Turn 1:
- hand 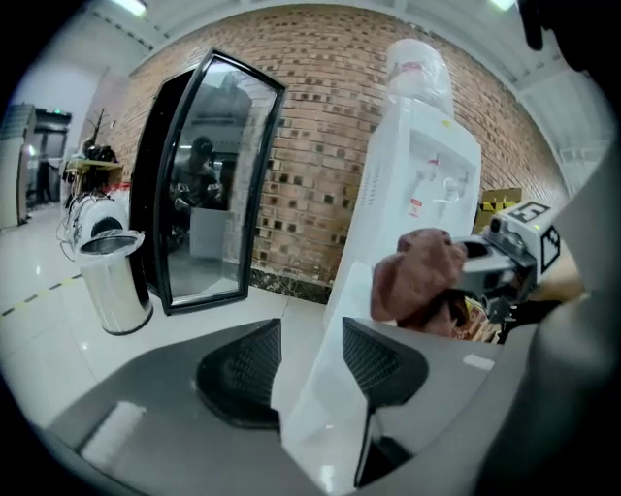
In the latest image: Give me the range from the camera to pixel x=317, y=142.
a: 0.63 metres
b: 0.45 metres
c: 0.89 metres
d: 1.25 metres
a
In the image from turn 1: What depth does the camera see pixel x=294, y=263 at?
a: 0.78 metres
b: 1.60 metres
a
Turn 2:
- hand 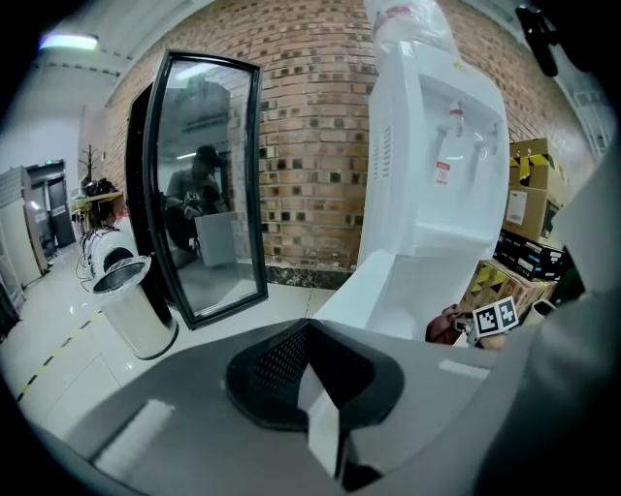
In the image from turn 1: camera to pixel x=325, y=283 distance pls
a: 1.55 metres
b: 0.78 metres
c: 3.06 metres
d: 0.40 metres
b
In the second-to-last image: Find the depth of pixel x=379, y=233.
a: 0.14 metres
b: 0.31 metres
b
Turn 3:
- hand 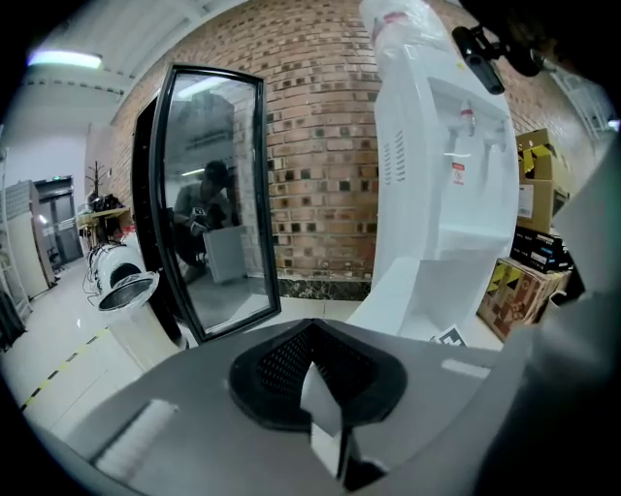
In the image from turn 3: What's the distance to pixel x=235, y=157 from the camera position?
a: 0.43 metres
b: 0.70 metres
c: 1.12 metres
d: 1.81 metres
a
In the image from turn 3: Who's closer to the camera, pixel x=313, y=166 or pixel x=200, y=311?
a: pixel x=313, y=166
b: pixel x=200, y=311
b
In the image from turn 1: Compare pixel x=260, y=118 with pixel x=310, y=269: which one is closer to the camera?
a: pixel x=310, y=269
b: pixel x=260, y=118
b
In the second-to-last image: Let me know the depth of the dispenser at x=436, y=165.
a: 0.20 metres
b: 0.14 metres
a
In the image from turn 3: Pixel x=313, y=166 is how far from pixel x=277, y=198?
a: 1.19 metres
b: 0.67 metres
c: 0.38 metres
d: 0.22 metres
d
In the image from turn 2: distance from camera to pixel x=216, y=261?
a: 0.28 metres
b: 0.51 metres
b
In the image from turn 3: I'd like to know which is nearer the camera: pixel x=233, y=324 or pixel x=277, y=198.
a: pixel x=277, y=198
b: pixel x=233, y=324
b
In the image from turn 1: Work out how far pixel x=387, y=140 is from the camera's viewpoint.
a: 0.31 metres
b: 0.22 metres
a
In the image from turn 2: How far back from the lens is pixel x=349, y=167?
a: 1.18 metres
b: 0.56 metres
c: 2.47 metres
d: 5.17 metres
b
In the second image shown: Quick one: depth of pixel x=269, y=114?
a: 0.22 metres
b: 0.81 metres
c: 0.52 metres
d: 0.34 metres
c
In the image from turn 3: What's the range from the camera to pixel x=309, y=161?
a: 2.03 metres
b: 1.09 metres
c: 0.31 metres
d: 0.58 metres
d
